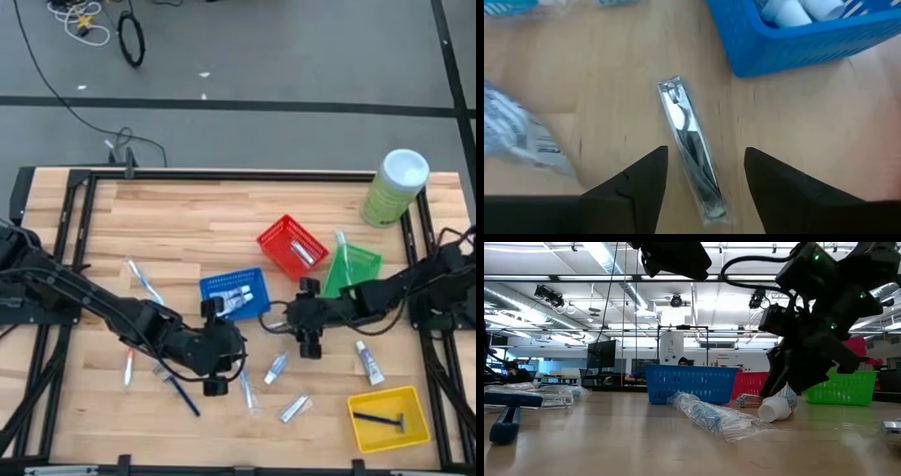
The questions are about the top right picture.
Input: In gripper coordinates, how is the wrapped nail clipper @ (x=692, y=149) offset from the fingertips, in metres?
Output: left by 0.010, up by 0.003 and forward by 0.000
